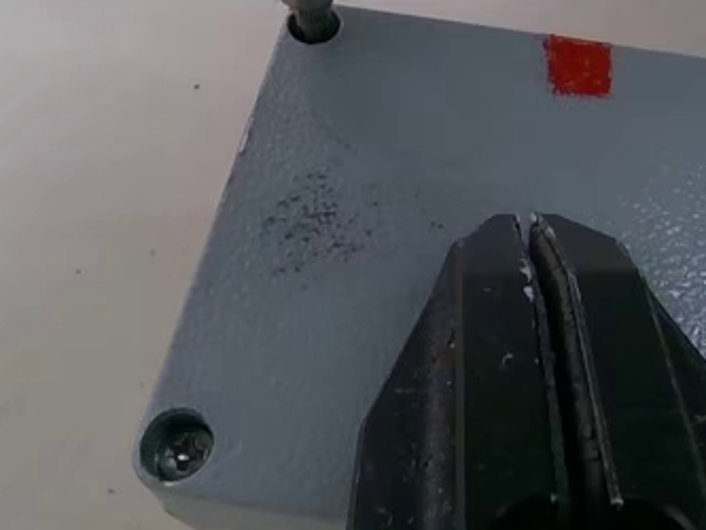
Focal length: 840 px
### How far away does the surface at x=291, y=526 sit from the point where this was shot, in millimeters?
Its depth is about 101mm.

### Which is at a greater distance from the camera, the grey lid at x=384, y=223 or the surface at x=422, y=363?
The grey lid at x=384, y=223, I'd say.

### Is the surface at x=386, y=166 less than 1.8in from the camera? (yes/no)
no

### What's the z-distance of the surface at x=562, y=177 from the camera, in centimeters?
Depth: 11.0cm.

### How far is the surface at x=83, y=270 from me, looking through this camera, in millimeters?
It's roughly 170mm from the lens.

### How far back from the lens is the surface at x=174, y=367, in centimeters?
Roughly 10.1cm from the viewpoint.

